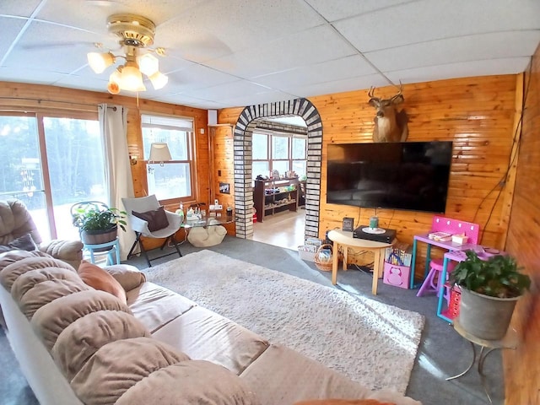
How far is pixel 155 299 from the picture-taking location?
1.94 metres

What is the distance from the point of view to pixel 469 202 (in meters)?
2.86

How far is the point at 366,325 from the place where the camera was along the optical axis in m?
2.35

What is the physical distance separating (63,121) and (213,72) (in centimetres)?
207

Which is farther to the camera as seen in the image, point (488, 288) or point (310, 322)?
point (310, 322)

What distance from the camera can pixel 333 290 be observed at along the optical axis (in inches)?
116

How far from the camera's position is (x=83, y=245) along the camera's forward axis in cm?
282

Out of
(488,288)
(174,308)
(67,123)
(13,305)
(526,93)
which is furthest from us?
(67,123)

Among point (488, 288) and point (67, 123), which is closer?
point (488, 288)

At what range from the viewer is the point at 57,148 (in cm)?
332

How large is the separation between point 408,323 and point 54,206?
4017 mm

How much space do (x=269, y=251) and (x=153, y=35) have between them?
3.11 metres

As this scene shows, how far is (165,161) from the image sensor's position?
4387mm

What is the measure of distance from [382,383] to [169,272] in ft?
8.23

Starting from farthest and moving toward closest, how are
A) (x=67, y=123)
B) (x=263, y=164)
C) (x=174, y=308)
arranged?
(x=263, y=164) > (x=67, y=123) > (x=174, y=308)

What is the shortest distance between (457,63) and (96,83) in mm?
3592

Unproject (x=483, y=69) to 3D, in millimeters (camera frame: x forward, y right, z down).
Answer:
(2469, 1896, -1178)

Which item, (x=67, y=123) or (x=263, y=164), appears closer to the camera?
(x=67, y=123)

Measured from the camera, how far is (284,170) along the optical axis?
796cm

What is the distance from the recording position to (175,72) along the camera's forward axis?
2.63 m

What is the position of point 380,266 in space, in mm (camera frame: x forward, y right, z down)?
(3137, 1240, 717)

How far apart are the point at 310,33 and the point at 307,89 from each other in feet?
5.16

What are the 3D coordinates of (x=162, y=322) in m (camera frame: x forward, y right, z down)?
(1.66, -0.64, 0.72)
